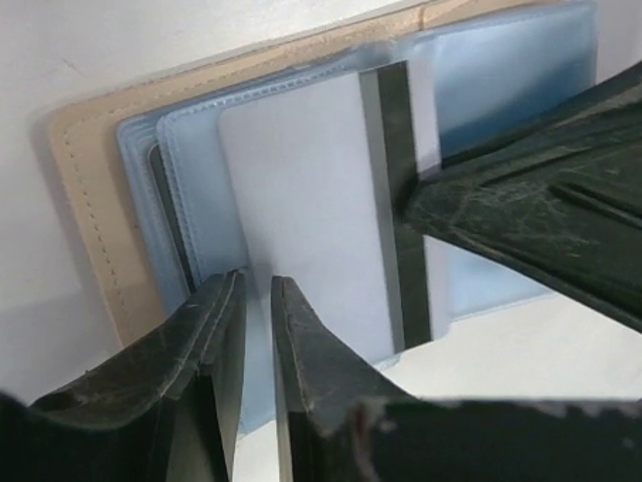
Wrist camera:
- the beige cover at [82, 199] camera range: 13.3 cm
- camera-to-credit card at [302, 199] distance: 15.7 cm
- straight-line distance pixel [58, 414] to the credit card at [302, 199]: 9.9 cm
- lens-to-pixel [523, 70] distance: 18.1 cm
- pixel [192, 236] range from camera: 14.6 cm
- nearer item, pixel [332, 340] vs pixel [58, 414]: pixel [58, 414]
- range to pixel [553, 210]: 15.3 cm
